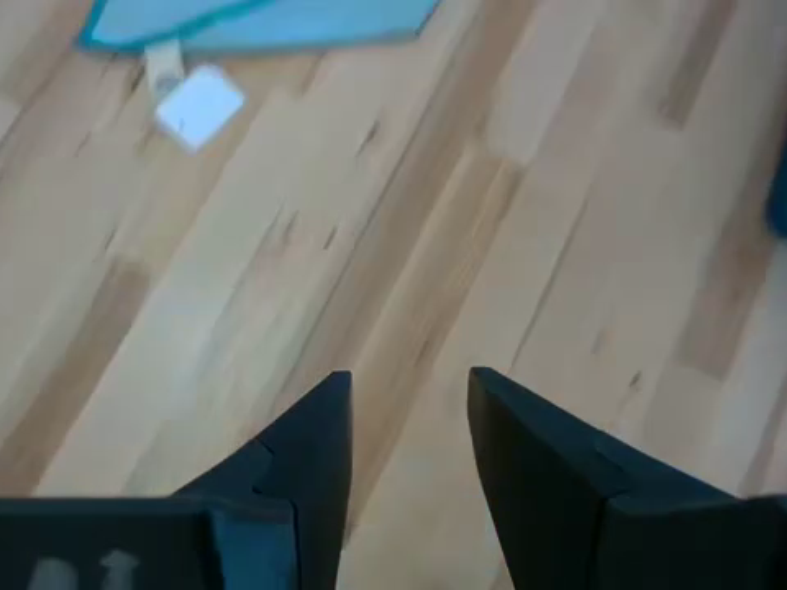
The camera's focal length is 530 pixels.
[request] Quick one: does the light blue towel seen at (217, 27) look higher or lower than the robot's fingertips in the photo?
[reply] Higher.
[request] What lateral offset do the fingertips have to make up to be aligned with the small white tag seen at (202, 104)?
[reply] Left: 11.3 cm.
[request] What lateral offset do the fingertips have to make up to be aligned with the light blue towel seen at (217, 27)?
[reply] Left: 10.6 cm.
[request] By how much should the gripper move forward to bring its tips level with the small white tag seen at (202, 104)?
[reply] 27.0 cm.
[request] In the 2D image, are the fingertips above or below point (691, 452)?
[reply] Above.
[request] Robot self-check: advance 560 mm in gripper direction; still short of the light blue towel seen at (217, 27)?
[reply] No.
